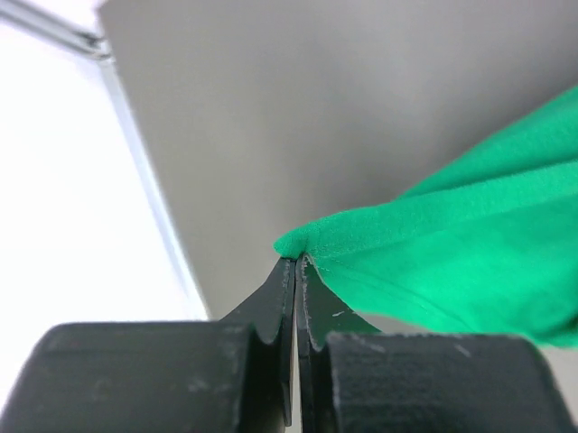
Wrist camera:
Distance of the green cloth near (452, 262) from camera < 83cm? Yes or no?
Yes.

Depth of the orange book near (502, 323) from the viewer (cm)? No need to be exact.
Orange book not found.

